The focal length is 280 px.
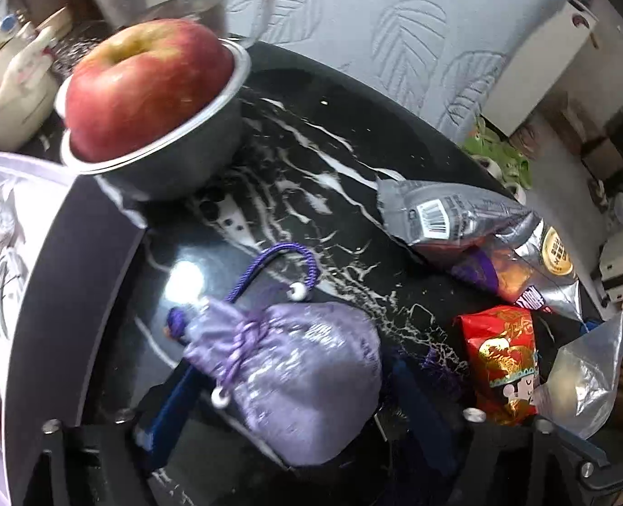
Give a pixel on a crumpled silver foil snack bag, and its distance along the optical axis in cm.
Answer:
(470,228), 9.4 cm

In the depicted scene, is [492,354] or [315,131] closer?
[492,354]

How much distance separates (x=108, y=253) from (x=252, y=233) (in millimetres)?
73

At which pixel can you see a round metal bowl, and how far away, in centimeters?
[188, 156], 10.2 centimeters

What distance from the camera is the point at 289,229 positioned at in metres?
0.136

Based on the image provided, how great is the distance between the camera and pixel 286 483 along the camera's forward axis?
96 mm

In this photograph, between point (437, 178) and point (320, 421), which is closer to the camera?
point (320, 421)

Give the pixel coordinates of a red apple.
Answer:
[147,83]

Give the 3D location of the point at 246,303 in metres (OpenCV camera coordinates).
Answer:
(-0.029, 0.023, 0.123)

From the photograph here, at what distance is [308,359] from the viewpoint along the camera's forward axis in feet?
0.269

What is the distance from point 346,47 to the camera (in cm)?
24.9

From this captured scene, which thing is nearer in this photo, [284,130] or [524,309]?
[524,309]

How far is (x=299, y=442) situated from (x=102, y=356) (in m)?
0.111

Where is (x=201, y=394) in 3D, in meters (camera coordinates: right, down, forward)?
(-0.050, 0.064, 0.108)

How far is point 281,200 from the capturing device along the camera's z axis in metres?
0.141

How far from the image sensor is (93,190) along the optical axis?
87mm

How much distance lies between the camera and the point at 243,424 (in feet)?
0.343

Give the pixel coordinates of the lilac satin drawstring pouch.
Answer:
(301, 374)

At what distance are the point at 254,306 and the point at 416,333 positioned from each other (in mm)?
78

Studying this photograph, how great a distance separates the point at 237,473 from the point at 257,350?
7.4 cm

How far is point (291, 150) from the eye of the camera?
152mm
